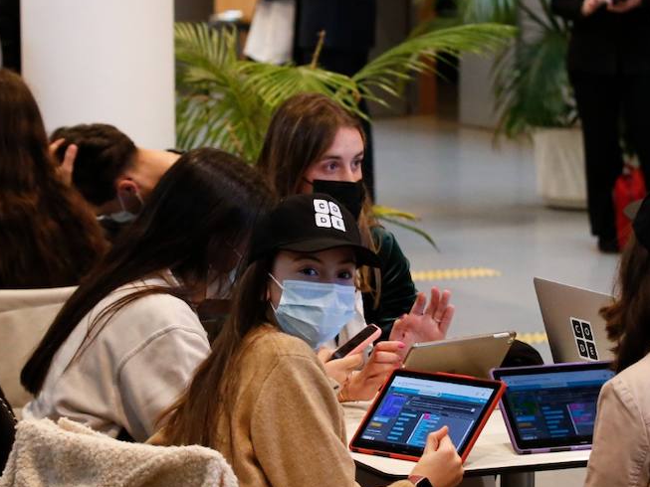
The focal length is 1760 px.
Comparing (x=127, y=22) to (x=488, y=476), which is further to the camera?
(x=127, y=22)

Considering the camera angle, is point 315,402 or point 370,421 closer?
point 315,402

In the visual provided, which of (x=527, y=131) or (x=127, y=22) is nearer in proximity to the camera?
(x=127, y=22)

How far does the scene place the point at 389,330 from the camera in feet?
14.1

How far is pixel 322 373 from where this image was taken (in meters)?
2.69

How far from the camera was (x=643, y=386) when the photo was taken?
2.79m

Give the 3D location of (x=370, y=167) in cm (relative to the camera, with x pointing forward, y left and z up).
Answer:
(825, -22, 36)

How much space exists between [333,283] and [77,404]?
2.02ft

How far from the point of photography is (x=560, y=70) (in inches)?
406

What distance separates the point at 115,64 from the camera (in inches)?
243

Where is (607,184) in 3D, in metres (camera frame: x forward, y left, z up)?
(9.00, -1.45, 0.30)

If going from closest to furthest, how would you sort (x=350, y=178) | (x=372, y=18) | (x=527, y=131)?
(x=350, y=178)
(x=372, y=18)
(x=527, y=131)

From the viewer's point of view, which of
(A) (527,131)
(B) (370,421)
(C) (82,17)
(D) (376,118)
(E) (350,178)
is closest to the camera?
(B) (370,421)

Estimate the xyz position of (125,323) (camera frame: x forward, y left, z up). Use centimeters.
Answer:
(328, 37, -15)

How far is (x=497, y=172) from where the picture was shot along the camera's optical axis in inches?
507

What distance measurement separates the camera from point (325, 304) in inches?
118

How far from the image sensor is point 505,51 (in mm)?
11229

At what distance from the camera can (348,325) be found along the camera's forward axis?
4.00 meters

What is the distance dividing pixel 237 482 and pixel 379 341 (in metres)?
1.57

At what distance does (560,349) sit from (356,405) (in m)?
0.46

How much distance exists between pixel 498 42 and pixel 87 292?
4.73 meters

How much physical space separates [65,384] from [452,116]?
14.5 meters

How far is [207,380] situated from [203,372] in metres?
0.02
